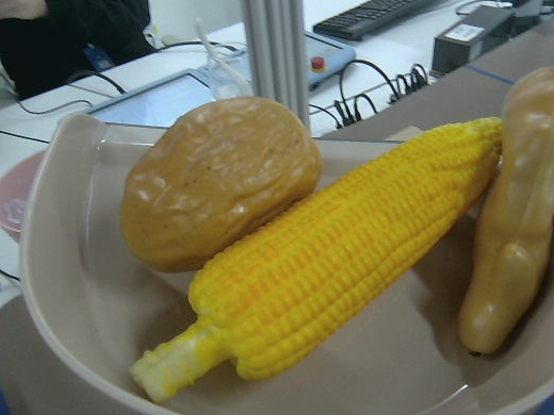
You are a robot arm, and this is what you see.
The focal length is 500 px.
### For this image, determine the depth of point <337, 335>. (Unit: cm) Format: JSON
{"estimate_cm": 20.8}

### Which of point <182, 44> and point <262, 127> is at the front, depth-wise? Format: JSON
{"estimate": "point <262, 127>"}

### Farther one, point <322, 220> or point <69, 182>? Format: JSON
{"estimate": "point <69, 182>"}

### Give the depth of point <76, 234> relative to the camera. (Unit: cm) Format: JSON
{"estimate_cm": 22.5}

